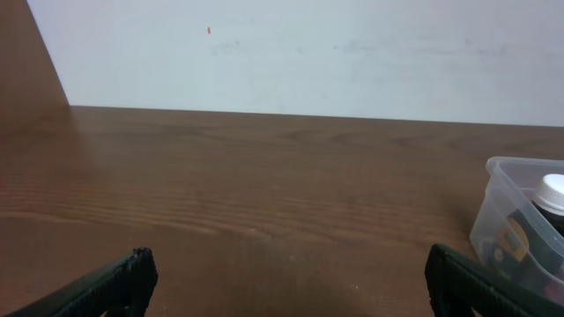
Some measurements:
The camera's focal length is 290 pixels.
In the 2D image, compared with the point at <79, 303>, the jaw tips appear higher.
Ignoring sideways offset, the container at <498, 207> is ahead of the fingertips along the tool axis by 14.8 cm.
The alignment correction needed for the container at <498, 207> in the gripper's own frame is 20.0 cm right and 8.5 cm down.
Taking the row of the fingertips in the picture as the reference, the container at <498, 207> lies above it.
